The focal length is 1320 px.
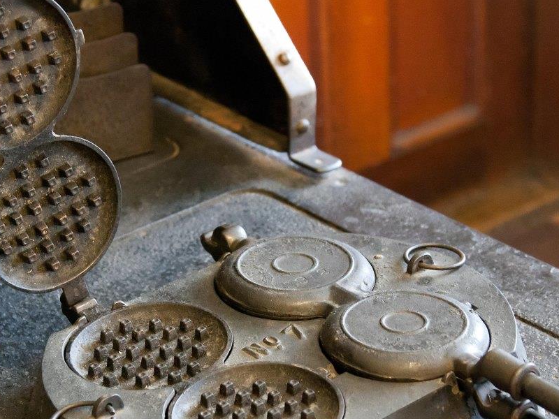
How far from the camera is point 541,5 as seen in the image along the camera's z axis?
258cm

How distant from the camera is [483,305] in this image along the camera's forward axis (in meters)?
1.19

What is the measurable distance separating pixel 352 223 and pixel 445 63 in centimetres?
107

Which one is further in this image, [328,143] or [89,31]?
[328,143]

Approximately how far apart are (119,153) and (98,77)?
0.38 ft

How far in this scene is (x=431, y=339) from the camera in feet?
3.63

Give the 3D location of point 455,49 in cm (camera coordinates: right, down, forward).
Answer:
(33, -30, 250)

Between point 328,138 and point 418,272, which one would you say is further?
point 328,138

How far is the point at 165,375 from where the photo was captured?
3.65 ft

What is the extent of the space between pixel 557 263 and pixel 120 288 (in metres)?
1.34

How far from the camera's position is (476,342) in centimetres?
111

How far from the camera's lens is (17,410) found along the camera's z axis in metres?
1.21

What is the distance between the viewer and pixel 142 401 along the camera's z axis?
42.2 inches

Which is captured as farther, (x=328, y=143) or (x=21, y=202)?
(x=328, y=143)

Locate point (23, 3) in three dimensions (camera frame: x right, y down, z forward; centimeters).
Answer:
(-23, -18, 115)

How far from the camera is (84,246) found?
123cm

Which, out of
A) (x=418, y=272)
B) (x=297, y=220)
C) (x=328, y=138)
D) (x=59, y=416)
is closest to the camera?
(x=59, y=416)

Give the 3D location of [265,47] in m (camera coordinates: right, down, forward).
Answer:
(-0.02, -0.20, 1.64)

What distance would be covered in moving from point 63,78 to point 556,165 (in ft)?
5.60

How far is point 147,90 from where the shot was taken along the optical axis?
64.4 inches

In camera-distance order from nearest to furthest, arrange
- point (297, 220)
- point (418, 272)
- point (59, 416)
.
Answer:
point (59, 416) < point (418, 272) < point (297, 220)

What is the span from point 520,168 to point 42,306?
157cm

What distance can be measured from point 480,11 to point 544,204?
17.7 inches
